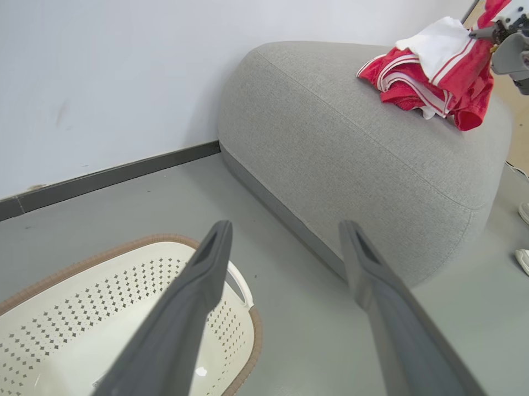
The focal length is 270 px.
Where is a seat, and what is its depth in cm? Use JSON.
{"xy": [351, 148], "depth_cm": 43.2}
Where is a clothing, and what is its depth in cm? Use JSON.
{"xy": [435, 76], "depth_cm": 39.5}
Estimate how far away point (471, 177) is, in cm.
40.8
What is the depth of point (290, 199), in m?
0.538
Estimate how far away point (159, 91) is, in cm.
50.3
